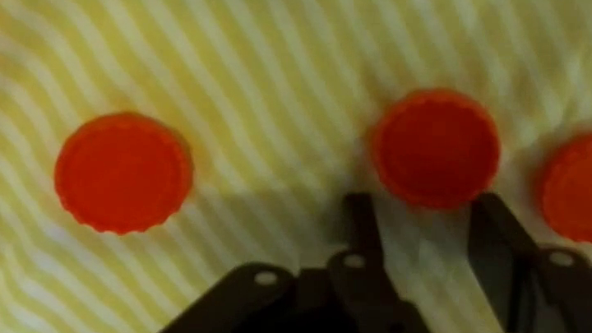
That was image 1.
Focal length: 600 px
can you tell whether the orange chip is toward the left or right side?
left

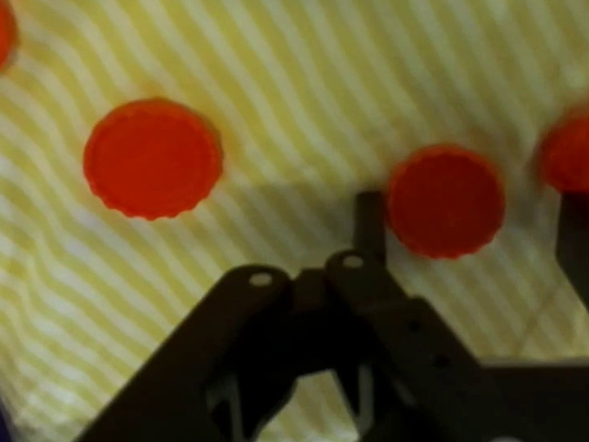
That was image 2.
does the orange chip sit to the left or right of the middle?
right

